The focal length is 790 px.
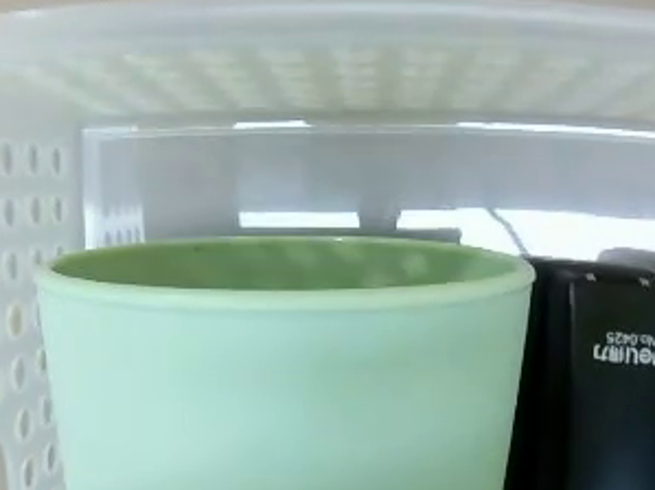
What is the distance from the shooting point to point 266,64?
0.473 feet

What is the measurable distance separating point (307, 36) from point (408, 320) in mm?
58

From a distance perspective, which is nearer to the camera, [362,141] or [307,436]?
[307,436]

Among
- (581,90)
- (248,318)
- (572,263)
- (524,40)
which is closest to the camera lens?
(248,318)

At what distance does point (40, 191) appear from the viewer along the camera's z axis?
17.7 centimetres

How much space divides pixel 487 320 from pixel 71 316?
5.3 cm

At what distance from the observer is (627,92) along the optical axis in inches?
6.10

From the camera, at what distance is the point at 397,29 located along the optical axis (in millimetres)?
125

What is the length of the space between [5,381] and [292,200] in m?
0.082

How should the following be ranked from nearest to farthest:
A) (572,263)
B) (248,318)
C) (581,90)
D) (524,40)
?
(248,318) → (524,40) → (581,90) → (572,263)

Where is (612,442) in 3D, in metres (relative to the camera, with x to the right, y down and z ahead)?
(0.059, 0.038, 0.150)

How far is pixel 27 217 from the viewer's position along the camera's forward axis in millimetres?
172

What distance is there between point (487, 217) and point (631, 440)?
0.220 ft

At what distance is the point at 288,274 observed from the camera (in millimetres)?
140

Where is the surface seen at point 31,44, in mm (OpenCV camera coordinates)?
(-50, -36, 128)

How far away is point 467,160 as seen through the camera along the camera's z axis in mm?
193

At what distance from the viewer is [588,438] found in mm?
151

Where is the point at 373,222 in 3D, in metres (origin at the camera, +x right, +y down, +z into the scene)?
(0.011, -0.006, 0.196)

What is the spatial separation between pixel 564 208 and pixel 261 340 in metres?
0.125

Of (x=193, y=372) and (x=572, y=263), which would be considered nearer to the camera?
(x=193, y=372)

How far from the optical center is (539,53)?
130 mm

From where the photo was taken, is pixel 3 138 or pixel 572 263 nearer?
pixel 3 138

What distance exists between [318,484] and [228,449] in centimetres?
1.2
